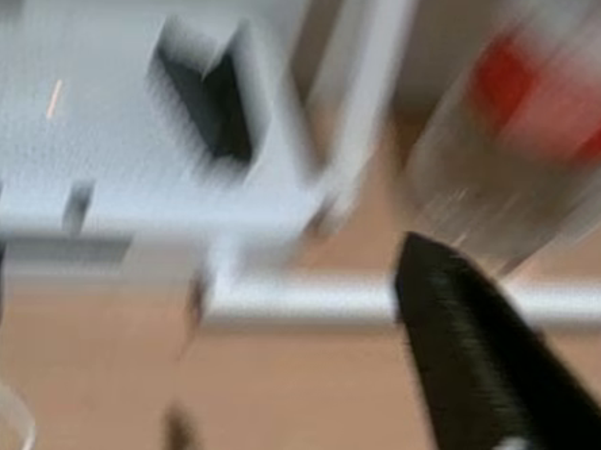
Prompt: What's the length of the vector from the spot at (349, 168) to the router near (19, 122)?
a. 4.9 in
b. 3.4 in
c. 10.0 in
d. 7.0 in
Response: a. 4.9 in

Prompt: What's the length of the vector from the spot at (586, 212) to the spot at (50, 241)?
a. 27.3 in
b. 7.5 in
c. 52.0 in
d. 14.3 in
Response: b. 7.5 in

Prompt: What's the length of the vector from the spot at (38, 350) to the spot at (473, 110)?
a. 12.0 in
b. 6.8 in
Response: b. 6.8 in

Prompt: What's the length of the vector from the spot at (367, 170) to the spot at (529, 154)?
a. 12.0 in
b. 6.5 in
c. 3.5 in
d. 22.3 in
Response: c. 3.5 in

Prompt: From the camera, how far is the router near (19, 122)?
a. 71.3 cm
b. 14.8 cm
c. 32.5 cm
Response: c. 32.5 cm

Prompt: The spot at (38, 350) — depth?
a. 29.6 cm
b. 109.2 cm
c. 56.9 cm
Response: a. 29.6 cm

